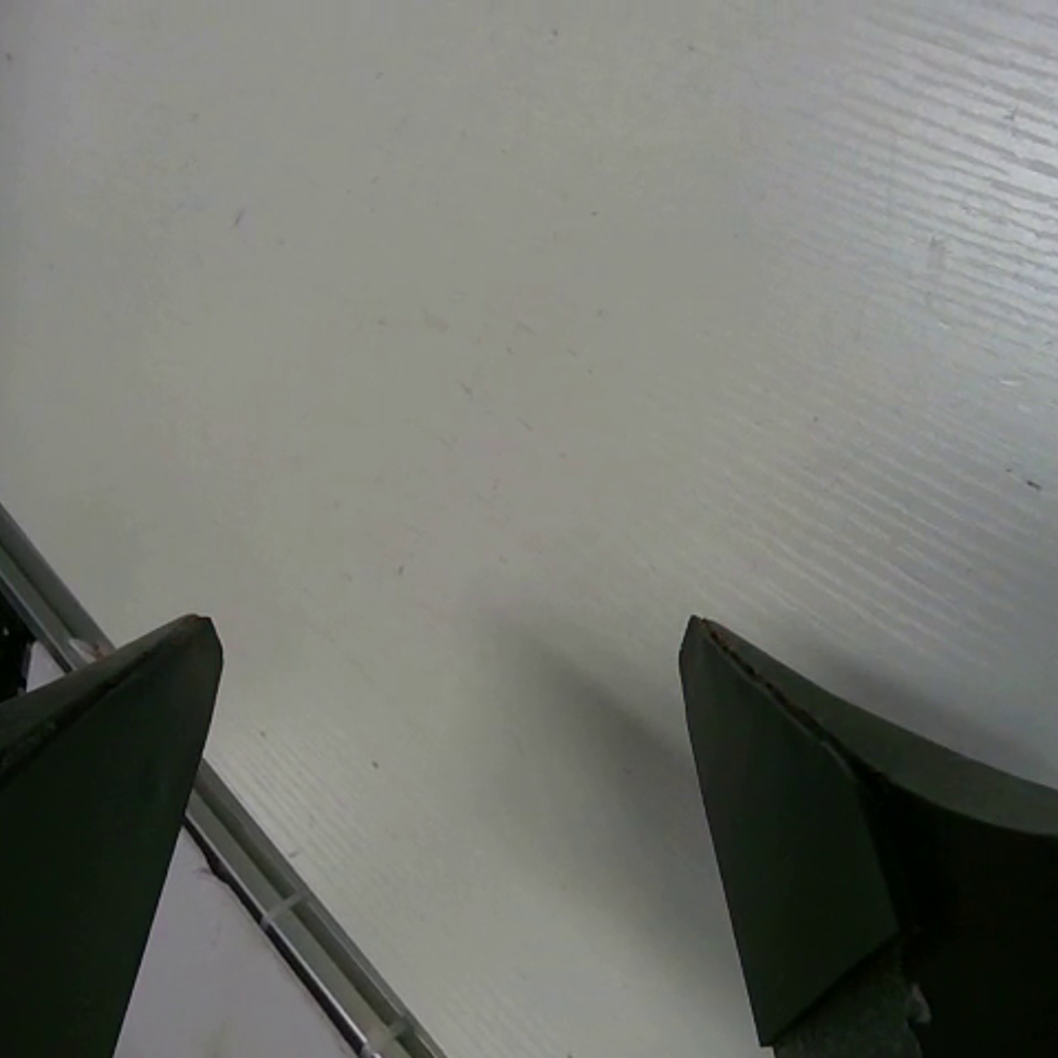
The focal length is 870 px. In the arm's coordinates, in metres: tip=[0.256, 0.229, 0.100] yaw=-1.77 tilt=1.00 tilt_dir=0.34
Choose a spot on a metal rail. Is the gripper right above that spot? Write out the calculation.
Metal rail: at (336, 970)
Spot straight below the gripper: (677, 586)
Offset right in the image ~ -0.135 m
Offset up in the image ~ -0.156 m
Image right, in the arm's axes = (cos(yaw), sin(yaw)) = (cos(-1.77), sin(-1.77)) = (-0.198, -0.980)
Image up, in the arm's axes = (-sin(yaw), cos(yaw)) = (0.980, -0.198)
Move = offset right * image right + offset up * image up = -0.135 * (-0.198, -0.980) + (-0.156) * (0.980, -0.198) = (-0.126, 0.163) m
Target = tip + move = (0.256, 0.229) + (-0.126, 0.163) = (0.130, 0.392) m
Length of the move = sqrt((-0.126)**2 + 0.163**2) = 0.206 m
Lined up (within 0.02 m)? 0.206 >= 0.02, so no
